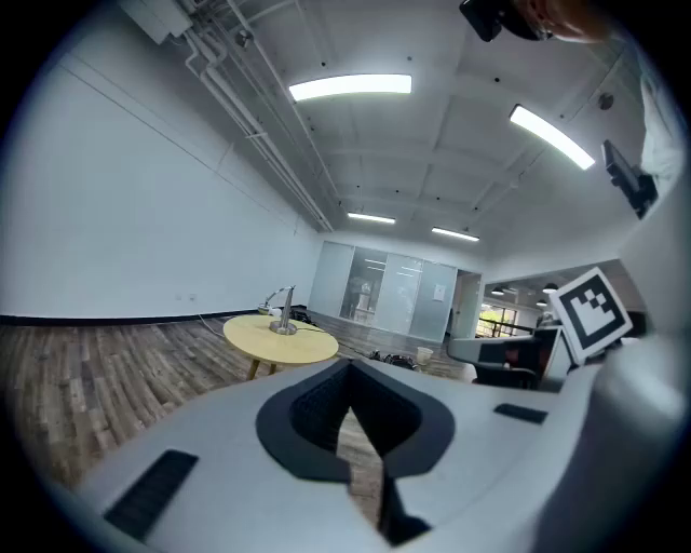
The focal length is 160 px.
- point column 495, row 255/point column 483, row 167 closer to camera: Point column 483, row 167.
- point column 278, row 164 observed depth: 2.34 m.
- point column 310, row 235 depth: 4.94 m.
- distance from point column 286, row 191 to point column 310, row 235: 1.70 m.
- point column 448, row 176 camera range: 2.92 m.
